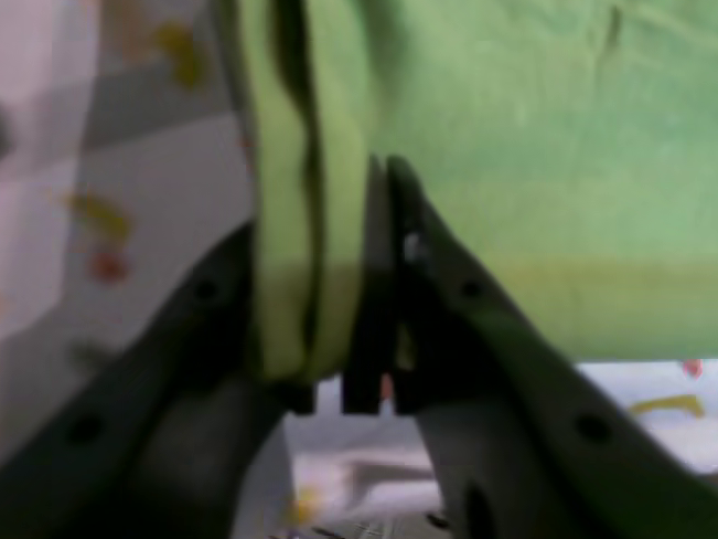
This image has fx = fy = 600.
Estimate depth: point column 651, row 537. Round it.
5 centimetres.

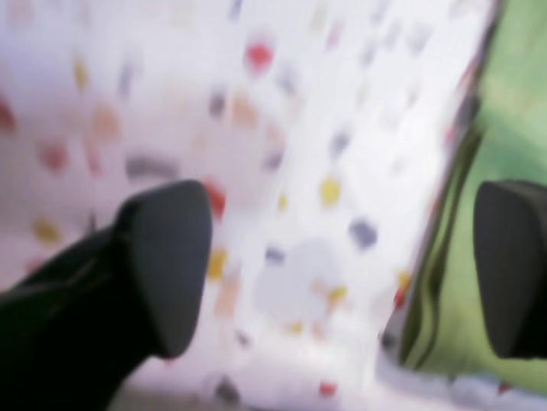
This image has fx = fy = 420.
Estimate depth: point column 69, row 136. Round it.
17 centimetres.

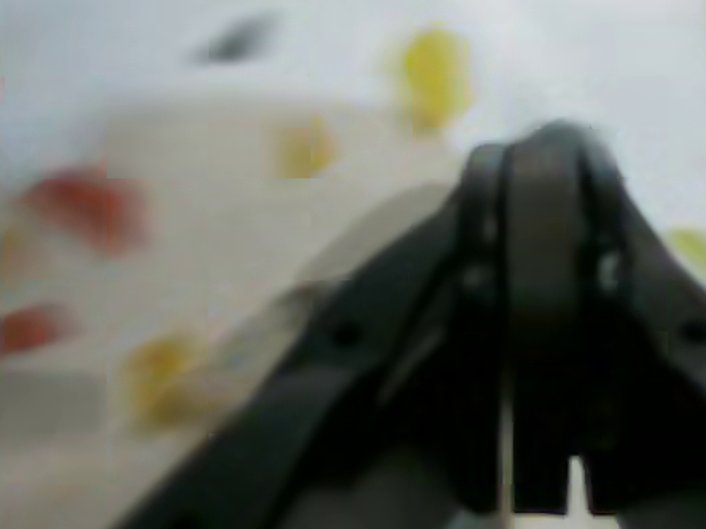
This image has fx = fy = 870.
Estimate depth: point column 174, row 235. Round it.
13 centimetres.

